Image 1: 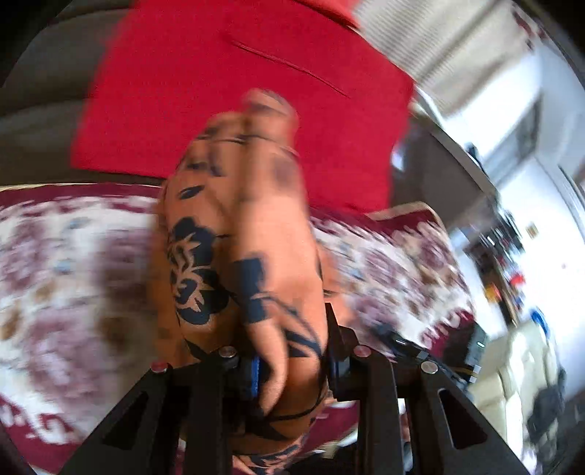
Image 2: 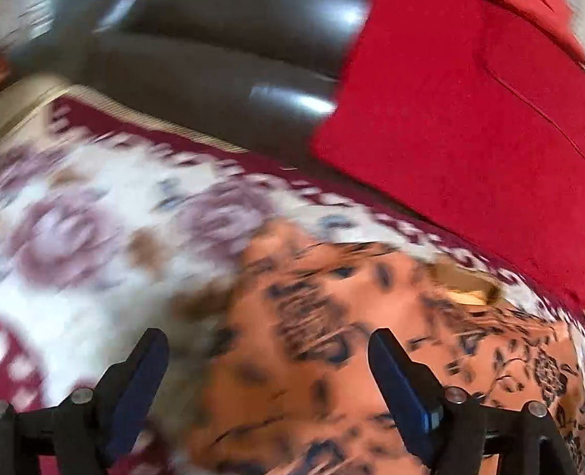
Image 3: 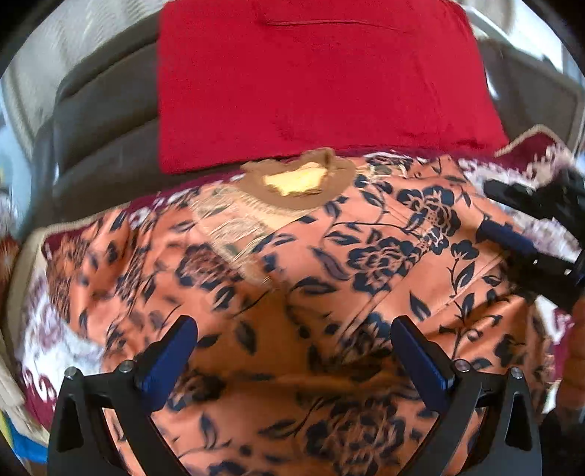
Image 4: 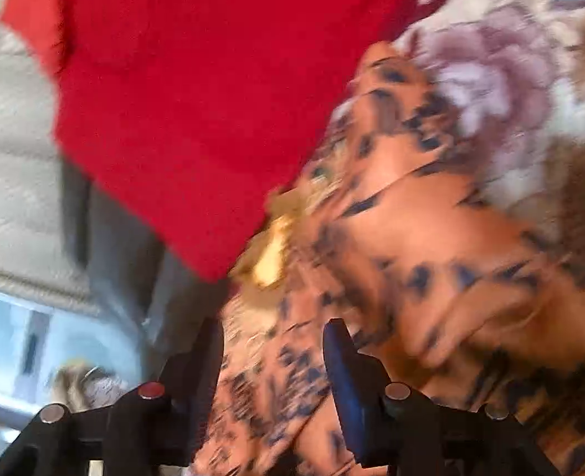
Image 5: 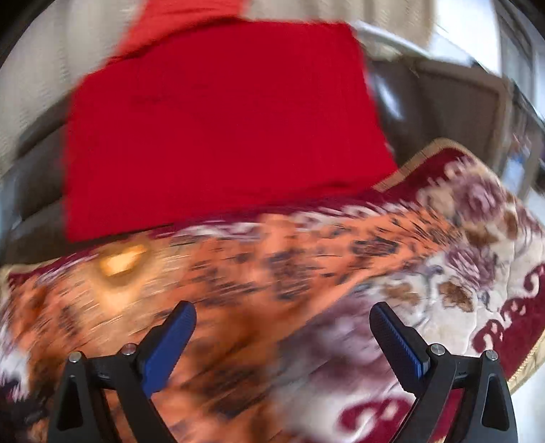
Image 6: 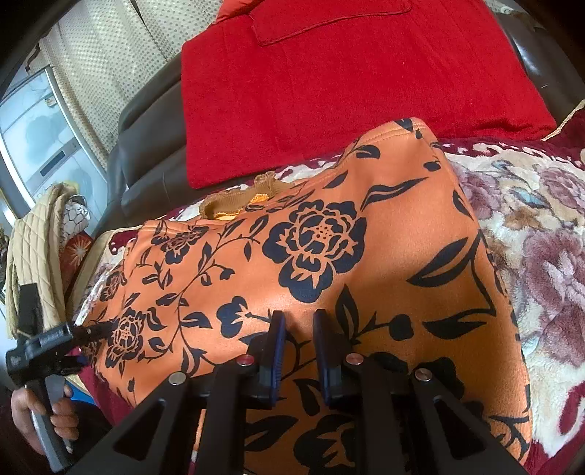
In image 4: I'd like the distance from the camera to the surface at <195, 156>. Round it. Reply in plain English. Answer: About 19 inches from the camera.
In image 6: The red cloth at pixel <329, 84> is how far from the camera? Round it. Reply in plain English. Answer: It's about 13 inches away.
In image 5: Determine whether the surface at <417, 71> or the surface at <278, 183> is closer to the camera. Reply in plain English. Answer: The closer one is the surface at <278, 183>.
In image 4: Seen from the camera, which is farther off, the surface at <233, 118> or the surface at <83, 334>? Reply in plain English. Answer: The surface at <83, 334>, I'd say.
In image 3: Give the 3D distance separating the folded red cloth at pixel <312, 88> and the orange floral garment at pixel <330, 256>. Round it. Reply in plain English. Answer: I'd say 14 inches.
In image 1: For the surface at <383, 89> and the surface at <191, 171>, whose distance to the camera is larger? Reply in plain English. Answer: The surface at <383, 89> is more distant.
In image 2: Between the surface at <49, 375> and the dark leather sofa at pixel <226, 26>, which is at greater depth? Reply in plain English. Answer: The dark leather sofa at pixel <226, 26> is further away.
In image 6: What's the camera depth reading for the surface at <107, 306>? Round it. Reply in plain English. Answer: The depth is 9 inches.
